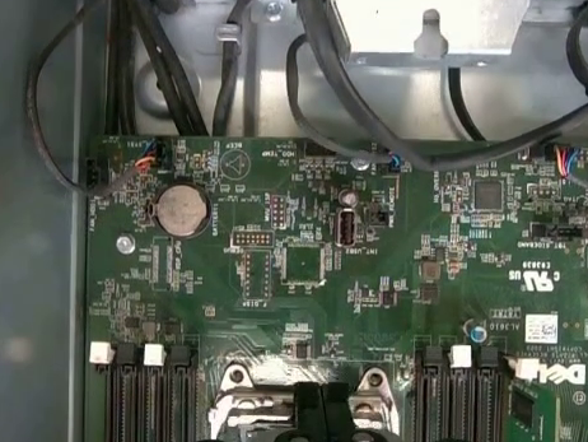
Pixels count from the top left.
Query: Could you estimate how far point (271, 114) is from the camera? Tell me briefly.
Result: 217 millimetres.
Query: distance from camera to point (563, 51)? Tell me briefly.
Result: Roughly 214 millimetres.
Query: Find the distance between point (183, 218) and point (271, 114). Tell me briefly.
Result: Roughly 59 millimetres.
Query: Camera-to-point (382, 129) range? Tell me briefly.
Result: Point (382, 129) sits about 158 millimetres away.
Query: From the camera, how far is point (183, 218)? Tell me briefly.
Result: 199 millimetres or so.
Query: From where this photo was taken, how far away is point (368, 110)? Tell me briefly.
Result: Approximately 150 millimetres.
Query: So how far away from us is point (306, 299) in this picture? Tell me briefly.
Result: It's 204 millimetres away.
